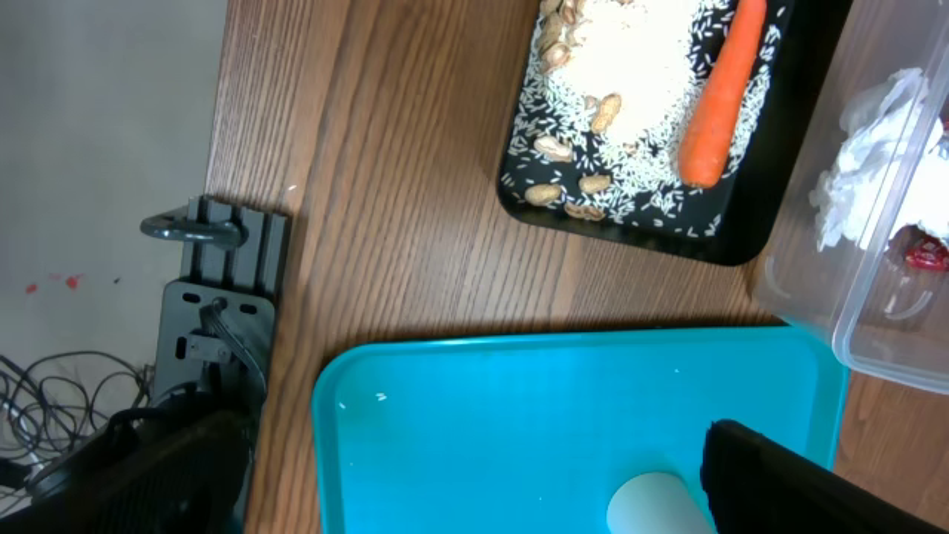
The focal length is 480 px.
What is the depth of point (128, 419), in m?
0.239
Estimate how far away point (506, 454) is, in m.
0.380
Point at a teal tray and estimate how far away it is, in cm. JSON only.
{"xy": [485, 435], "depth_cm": 37.5}
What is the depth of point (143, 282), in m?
1.112
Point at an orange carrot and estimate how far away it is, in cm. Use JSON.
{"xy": [706, 143], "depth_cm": 31.0}
